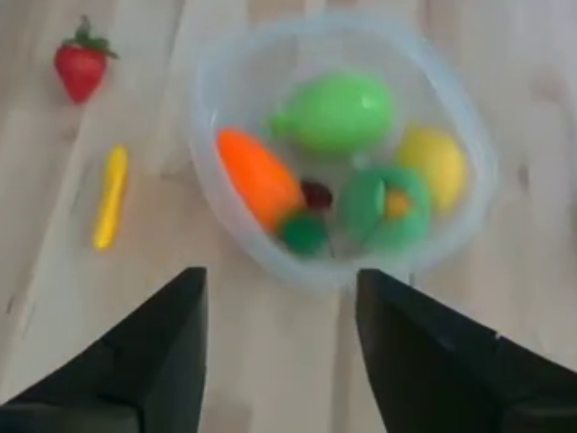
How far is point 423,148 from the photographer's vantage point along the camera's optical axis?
0.34 m

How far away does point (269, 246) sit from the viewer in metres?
0.28

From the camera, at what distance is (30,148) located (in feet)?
1.05

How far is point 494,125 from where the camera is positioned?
0.41m

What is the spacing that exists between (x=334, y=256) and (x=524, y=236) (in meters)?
0.15

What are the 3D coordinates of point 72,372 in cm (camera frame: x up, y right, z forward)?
(-1.9, -2.6, 6.4)

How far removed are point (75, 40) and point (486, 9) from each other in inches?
12.81

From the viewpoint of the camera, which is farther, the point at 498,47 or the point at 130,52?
the point at 498,47

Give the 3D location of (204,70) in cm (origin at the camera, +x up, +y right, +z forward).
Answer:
(8.5, -4.9, 30.9)

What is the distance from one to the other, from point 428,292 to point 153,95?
0.22m

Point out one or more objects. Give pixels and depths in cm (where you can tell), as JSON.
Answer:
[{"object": "orange carrot", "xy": [259, 176], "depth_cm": 30.1}, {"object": "yellow lemon", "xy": [433, 165], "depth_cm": 32.9}, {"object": "round clear tupperware", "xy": [433, 82]}]

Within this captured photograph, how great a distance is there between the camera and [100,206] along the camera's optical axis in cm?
31.6

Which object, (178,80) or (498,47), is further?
(498,47)

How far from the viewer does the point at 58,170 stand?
31.8cm

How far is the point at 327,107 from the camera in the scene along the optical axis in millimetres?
320

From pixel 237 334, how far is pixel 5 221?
0.491 ft

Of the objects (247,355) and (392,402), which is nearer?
(392,402)

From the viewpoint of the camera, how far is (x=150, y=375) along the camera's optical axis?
0.209 ft
